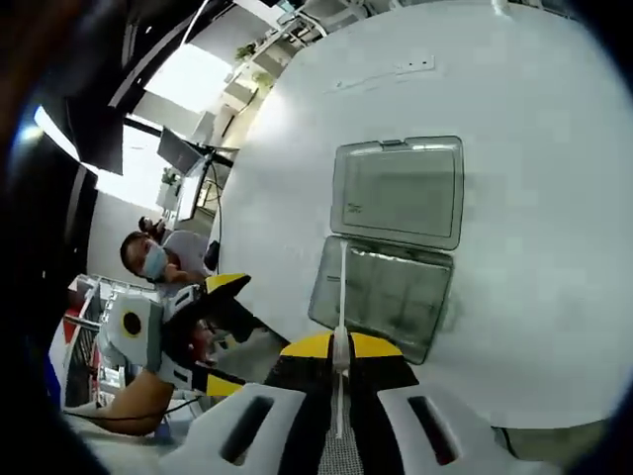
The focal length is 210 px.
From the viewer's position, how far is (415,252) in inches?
9.36

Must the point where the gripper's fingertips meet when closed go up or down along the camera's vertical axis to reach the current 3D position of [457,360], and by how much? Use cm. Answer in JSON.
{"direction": "down", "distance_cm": 8.2}

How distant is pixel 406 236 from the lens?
22.1 cm

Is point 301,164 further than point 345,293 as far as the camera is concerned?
Yes

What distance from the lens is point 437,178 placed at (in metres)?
0.192

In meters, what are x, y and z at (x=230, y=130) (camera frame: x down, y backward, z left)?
(-2.270, -3.444, 2.090)

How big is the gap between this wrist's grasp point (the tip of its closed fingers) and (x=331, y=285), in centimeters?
15.4

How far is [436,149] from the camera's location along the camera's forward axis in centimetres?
18.5

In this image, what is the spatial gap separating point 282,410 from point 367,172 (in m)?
0.249

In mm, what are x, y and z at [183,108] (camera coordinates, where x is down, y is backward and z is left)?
(-2707, -2753, 3051)

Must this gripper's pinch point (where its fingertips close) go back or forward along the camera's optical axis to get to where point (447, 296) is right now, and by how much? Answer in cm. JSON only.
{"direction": "forward", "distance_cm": 7.9}

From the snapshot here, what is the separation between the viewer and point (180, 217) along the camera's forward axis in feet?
2.609

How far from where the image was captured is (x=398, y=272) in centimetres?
25.3

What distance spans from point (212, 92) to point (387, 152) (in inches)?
193.15

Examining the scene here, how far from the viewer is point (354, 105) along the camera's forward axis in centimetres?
38.2

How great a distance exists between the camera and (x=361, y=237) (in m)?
0.249

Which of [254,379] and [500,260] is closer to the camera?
[500,260]

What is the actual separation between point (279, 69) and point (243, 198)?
3800 mm

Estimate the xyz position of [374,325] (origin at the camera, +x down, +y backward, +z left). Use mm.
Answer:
(110, -255, -54)

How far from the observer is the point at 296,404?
5.0 cm

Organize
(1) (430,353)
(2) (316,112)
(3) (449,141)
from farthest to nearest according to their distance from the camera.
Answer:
(2) (316,112), (1) (430,353), (3) (449,141)

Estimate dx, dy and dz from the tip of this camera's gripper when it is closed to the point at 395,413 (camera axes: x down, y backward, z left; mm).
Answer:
(-4, 83, -7)

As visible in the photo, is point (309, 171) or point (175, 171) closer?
point (309, 171)

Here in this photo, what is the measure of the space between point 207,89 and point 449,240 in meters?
5.037

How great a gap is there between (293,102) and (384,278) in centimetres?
62.6

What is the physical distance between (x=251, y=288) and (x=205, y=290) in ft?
0.916

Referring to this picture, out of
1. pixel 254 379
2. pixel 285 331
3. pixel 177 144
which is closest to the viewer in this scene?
pixel 254 379
